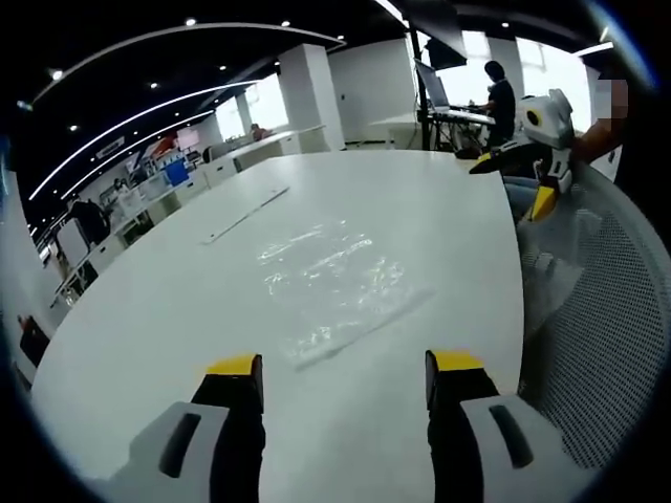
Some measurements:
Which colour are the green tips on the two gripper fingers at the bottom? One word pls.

Yellow

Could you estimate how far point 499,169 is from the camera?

269 millimetres

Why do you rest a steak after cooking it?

So it keeps its juices

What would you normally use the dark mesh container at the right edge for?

It's normally used for holding trash or other loose items.

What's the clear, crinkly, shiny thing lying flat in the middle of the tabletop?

It's a transparent plastic bag.

